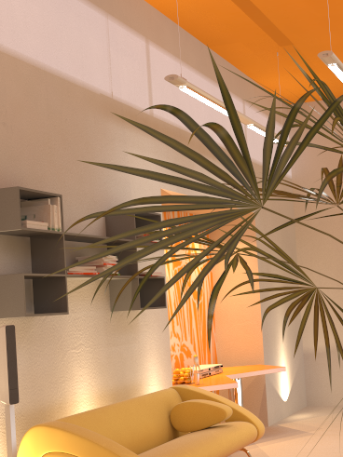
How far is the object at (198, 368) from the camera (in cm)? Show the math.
Endpoints: (196, 354), (197, 385)
Physical size ~ 29.2 cm
Size in pixels = sqrt((197 - 196)**2 + (385 - 354)**2) = 31 px
Focal length ~ 830 px
Depth = focal length * physical size / size in pixels = 830 * 29.2 / 31 = 781.8 cm
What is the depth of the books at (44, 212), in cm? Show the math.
Endpoints: (22, 214), (61, 214)
Physical size ~ 25.2 cm
Size in pixels = 61 - 22 = 39 px
Depth = focal length * physical size / size in pixels = 830 * 25.2 / 39 = 536.3 cm
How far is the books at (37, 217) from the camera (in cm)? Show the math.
Endpoints: (20, 216), (51, 216)
Physical size ~ 20.1 cm
Size in pixels = 51 - 20 = 31 px
Depth = focal length * physical size / size in pixels = 830 * 20.1 / 31 = 538.2 cm
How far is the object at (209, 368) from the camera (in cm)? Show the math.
Endpoints: (198, 368), (222, 368)
Physical size ~ 26.9 cm
Size in pixels = 222 - 198 = 24 px
Depth = focal length * physical size / size in pixels = 830 * 26.9 / 24 = 930.3 cm
